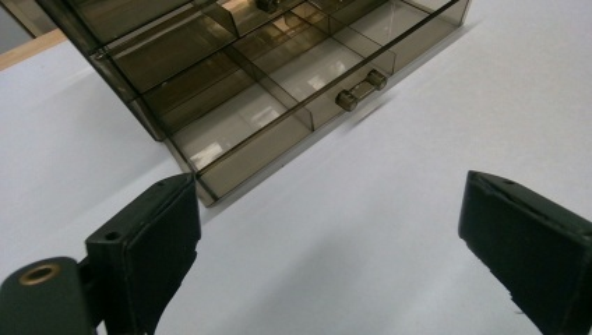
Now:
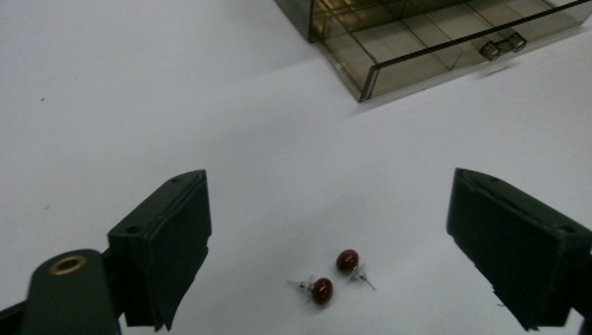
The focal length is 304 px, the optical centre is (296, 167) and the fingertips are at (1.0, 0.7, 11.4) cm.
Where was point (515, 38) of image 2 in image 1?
[374, 75]
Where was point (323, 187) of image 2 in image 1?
out of view
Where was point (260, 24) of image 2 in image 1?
[112, 131]
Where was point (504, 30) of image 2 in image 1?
[363, 68]
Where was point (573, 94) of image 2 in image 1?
[456, 120]
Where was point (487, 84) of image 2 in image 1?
[357, 136]
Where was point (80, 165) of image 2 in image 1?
out of view
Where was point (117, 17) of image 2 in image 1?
out of view
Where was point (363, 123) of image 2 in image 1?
[214, 233]
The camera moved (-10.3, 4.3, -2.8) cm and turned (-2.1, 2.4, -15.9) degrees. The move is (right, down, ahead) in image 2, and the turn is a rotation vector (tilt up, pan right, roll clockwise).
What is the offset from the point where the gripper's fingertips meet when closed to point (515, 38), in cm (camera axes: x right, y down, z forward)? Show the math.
In image 1: (374, 75)
Lens distortion: small
With the camera's turn undone = (374, 75) rotated by (2.1, -2.4, 15.9) degrees = (385, 87)
Disparity in x = 385 − 515 = -130 px
Pixels from centre = 385 − 296 = 89 px
Depth = (focal length × move right − pixels from centre × move ahead) / disparity = (304 × (-10.3) − 89 × (-2.8)) / (-130) = (-3131.2 − (-249.2)) / (-130) = -2882 / (-130) = 22.2 cm
Right of the camera ≈ 16.2 cm
Down from the camera ≈ -9.6 cm
From the fingertips = (right, down, depth) − fingertips = (16.2, -9.6, 22.2) − (1.0, 0.7, 11.4) = (15.2, -10.3, 10.8) cm
Would closing now pinch that exact spot? no
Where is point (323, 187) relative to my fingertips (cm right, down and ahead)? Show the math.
In image 1: out of view, so can't triangulate
Depth by eye ≈ 16.7 cm
Right of the camera = (x − centre x) × depth / focal length = (323 − 296) × 16.7 / 304 = 1.5 cm
Down from the camera = (y − centre y) × depth / focal length = (187 − 167) × 16.7 / 304 = 1.1 cm
From the fingertips = (right, down, depth) − fingertips = (1.5, 1.1, 16.7) − (1.0, 0.7, 11.4) = (0.5, 0.4, 5.3) cm
Would closing now pinch that exact spot? no
